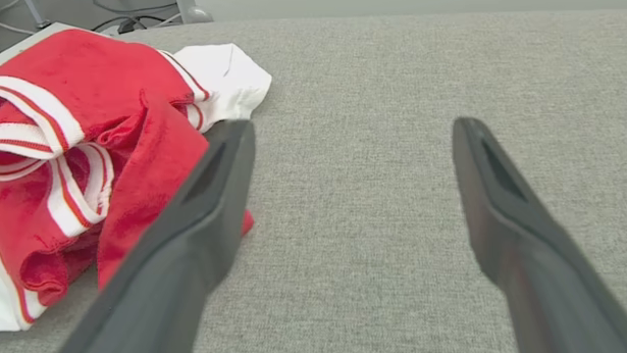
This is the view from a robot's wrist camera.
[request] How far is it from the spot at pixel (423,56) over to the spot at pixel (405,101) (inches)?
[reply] 2.4
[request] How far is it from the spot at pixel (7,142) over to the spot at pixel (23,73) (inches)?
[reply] 2.0
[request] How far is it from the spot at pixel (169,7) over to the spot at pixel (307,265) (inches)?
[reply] 42.3
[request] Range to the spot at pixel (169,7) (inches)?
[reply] 45.8
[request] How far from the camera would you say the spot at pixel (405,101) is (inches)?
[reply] 13.0
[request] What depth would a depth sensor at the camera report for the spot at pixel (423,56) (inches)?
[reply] 14.5
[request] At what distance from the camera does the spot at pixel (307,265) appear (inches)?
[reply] 9.8
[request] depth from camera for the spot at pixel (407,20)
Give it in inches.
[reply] 16.3
